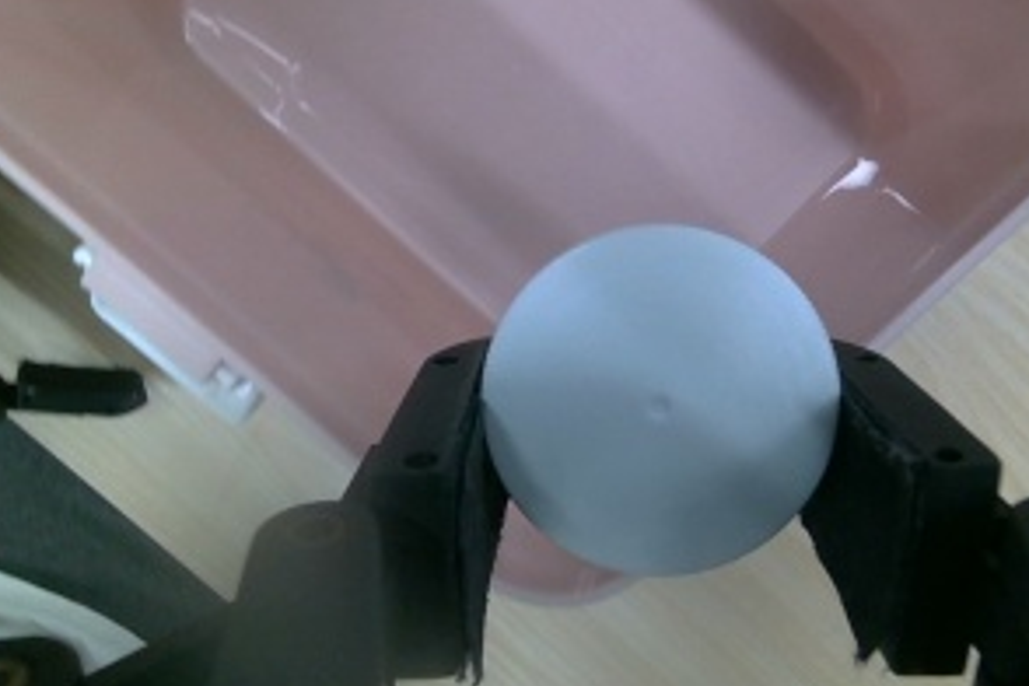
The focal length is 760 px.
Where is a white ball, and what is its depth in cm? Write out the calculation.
Position in the image: (659, 372)
Edge pixels: (484, 399), (838, 399)
Apparent size = 838 - 484 = 354 px
Physical size ≈ 4.0 cm
Distance from the camera = focal length × physical size / apparent size = 760 × 4.0 / 354 = 8.6 cm
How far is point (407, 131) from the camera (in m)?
0.264
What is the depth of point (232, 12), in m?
0.258
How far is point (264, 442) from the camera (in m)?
0.299
